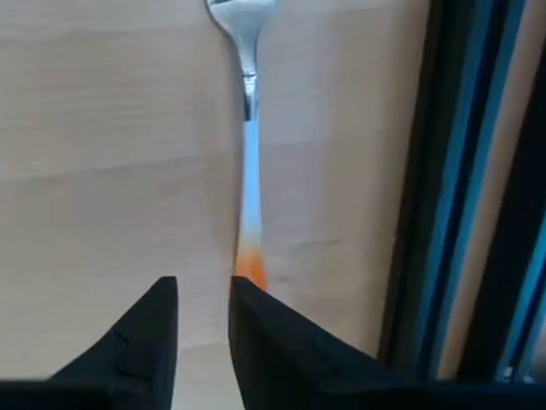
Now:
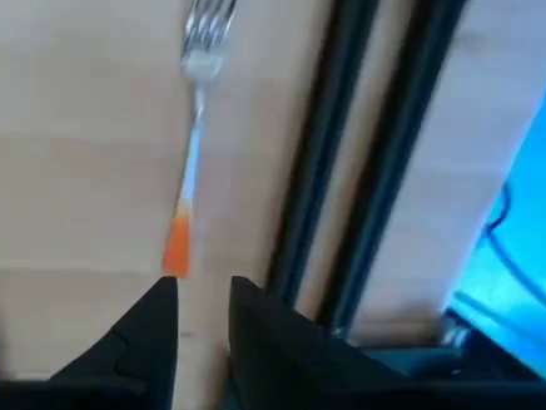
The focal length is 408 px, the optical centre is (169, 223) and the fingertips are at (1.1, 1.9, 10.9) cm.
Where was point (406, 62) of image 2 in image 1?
out of view
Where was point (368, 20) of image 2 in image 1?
out of view
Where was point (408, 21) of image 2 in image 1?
out of view
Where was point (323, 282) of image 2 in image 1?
[473, 302]
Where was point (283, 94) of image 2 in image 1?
[384, 23]
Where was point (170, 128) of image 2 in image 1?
[208, 119]
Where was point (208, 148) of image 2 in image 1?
[272, 140]
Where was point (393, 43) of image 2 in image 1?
out of view
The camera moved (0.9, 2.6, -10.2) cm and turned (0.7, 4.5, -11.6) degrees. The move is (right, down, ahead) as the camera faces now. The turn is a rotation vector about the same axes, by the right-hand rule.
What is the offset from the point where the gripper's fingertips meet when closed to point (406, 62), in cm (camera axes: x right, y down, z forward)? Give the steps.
Match in image 1: out of view, so can't triangulate
Depth ≈ 25.2 cm
Right of the camera ≈ 14.8 cm
Down from the camera ≈ -10.1 cm
Offset = (right, down, depth) - fingertips = (14.8, -10.1, 25.2) - (1.1, 1.9, 10.9) = (13.7, -12.0, 14.3) cm
If I closed now, would that point be between the fingertips? no
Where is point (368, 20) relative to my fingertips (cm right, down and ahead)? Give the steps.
Match in image 1: out of view, so can't triangulate
Depth ≈ 23.5 cm
Right of the camera ≈ 11.6 cm
Down from the camera ≈ -11.8 cm
Offset = (right, down, depth) - fingertips = (11.6, -11.8, 23.5) - (1.1, 1.9, 10.9) = (10.5, -13.7, 12.6) cm
If I closed now, would that point be between the fingertips? no
